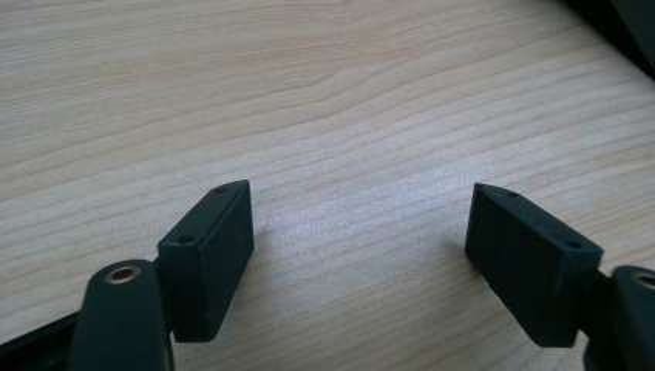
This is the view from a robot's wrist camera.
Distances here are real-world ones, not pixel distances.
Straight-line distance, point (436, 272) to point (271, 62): 11 centimeters.
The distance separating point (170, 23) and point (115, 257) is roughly 11 centimeters.
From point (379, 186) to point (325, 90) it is 5 centimeters.
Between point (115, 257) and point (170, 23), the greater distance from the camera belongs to point (170, 23).
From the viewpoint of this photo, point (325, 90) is 14 centimeters away.
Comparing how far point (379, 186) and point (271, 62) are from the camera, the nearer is point (379, 186).
